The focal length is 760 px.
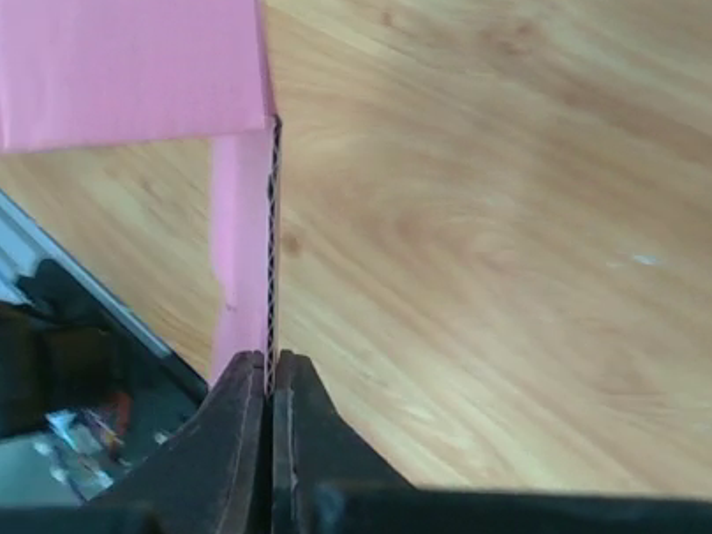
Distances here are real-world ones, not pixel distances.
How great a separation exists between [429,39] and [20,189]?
0.37m

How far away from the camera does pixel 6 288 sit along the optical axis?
612 mm

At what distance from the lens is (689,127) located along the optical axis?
352 mm

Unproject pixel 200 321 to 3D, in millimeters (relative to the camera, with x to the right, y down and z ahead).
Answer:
(-106, 37, 502)

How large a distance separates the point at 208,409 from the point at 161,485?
0.089 ft

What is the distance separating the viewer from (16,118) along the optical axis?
4.23 inches

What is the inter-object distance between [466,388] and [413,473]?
6.0 centimetres

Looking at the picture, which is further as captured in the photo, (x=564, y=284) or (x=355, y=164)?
(x=355, y=164)

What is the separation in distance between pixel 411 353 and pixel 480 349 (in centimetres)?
4.0

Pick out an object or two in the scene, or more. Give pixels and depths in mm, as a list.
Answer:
- paper box (4, 59): 106 mm

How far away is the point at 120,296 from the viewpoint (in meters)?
0.54

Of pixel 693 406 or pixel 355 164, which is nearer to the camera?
pixel 693 406

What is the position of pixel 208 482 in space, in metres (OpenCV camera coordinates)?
(-0.016, 0.023, 0.080)

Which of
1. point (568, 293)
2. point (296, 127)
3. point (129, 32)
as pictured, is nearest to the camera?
point (129, 32)

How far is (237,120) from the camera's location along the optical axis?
0.12 m

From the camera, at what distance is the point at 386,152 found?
428 mm

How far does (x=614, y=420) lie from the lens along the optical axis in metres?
0.37

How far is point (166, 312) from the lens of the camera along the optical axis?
51.8 cm
